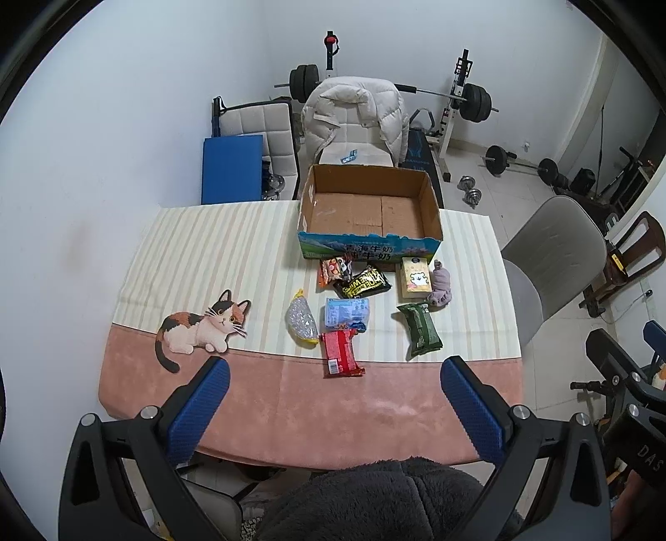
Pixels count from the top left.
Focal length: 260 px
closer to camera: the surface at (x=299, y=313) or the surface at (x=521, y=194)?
The closer one is the surface at (x=299, y=313).
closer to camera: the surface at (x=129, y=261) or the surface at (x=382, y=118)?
The closer one is the surface at (x=129, y=261).
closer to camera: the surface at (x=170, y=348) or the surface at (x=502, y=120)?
The closer one is the surface at (x=170, y=348).
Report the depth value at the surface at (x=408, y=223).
Approximately 68.8 centimetres.
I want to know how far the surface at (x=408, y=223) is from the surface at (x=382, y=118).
I get 88.9 centimetres.
